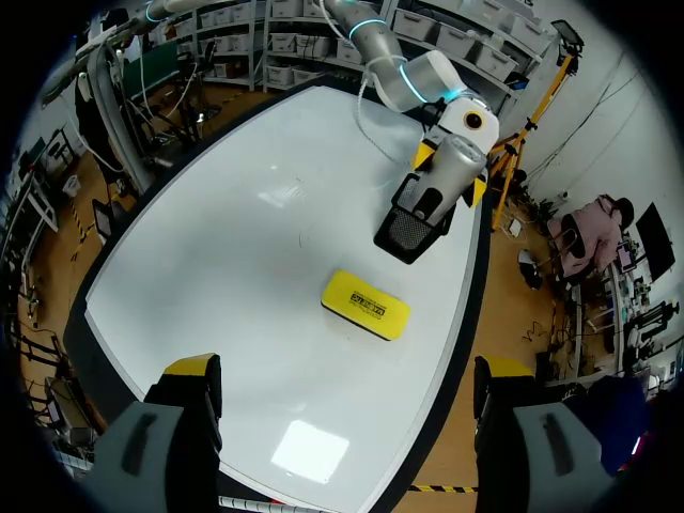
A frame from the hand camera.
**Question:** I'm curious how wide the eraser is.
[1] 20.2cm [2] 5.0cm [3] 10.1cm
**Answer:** 2

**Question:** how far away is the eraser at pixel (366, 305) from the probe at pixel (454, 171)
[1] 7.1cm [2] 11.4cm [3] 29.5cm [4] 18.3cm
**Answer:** 4

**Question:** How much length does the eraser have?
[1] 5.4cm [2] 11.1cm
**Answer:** 2

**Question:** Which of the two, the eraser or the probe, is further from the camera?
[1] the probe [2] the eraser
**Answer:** 2

